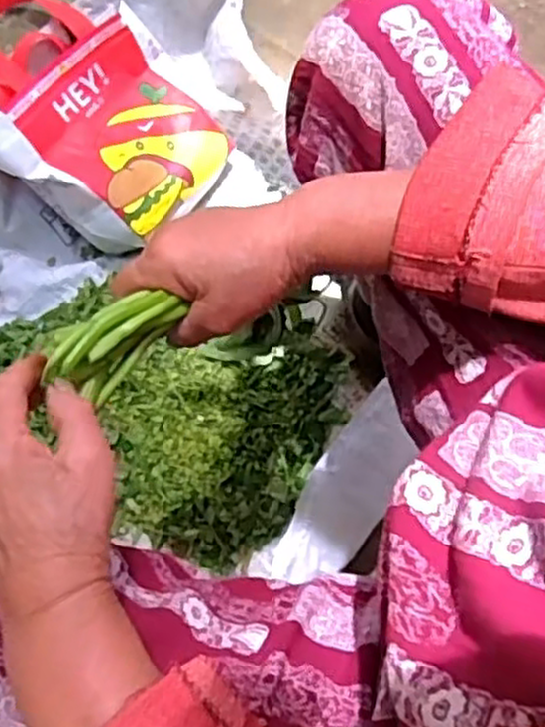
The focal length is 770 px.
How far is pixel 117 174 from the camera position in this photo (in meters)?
0.785

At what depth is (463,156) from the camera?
37.4 centimetres

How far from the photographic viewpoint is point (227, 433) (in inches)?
31.33

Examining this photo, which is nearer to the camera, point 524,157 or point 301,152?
point 524,157

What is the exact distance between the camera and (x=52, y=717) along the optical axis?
1.031 feet

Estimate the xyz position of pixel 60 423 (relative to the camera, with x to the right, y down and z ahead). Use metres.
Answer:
(-0.100, 0.027, 0.357)

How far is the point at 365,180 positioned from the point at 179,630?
0.250 meters

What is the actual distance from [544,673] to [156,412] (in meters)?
0.613

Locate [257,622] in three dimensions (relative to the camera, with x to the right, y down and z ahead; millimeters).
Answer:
(-9, 135, 417)

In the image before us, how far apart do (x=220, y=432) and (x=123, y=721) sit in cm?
49.2

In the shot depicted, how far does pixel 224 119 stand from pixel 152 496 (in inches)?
16.93

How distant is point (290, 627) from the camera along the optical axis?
40.1 cm

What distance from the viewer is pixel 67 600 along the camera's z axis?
1.076 ft

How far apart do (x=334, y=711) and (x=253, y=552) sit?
0.402m

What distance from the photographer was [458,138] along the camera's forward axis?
0.379m

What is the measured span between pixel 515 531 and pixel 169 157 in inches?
25.18

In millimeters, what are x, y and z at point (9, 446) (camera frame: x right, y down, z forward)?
(-114, 35, 329)

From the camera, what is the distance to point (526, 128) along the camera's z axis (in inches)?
14.67

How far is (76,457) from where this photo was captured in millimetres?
345
